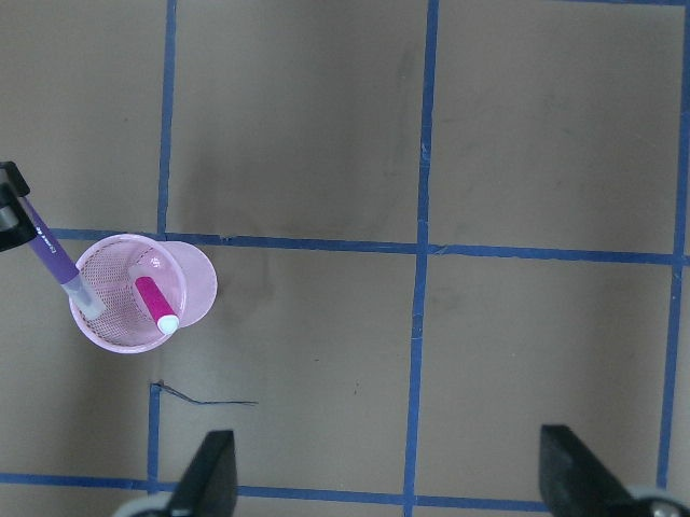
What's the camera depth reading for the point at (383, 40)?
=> Depth: 46.2 cm.
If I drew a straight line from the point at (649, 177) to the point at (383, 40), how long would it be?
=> approx 27.8 cm
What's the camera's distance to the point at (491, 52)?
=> I'd estimate 46.1 cm.
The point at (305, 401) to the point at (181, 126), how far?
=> Straight line: 28.5 cm.
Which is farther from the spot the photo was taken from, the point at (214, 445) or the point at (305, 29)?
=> The farther one is the point at (305, 29).
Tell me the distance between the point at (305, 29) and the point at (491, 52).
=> approx 17.2 cm
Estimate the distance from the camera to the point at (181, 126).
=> The point at (181, 126) sits about 46.8 cm away.
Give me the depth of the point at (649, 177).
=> Around 46.4 cm.
